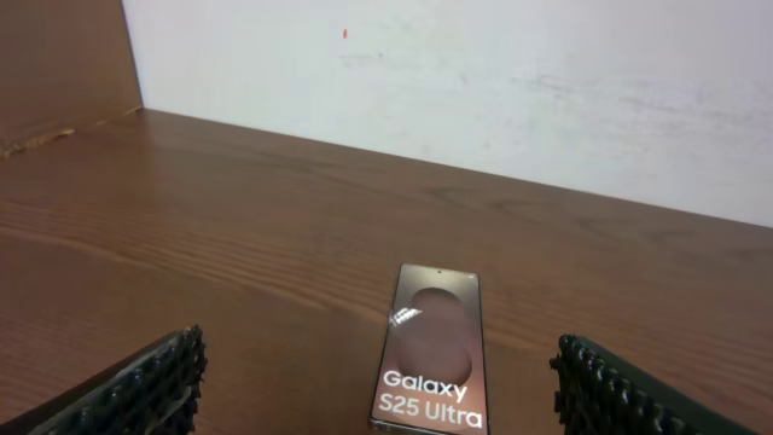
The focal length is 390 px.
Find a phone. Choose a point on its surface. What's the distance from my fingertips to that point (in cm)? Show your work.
Where the fingertips would meet: at (385, 356), depth ≈ 9.5 cm
Phone: at (430, 400), depth ≈ 26.1 cm
Ahead = object depth - fingertip depth = 26.1 - 9.5 = 16.6 cm
Right of the fingertips ≈ 2.9 cm
Down from the fingertips ≈ 8.8 cm
Total distance = √(ahead² + right² + down²) = √(16.6² + 2.9² + 8.8²) = 19.0 cm
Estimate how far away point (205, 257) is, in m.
0.369
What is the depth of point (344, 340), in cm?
30.7
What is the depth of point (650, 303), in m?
0.386
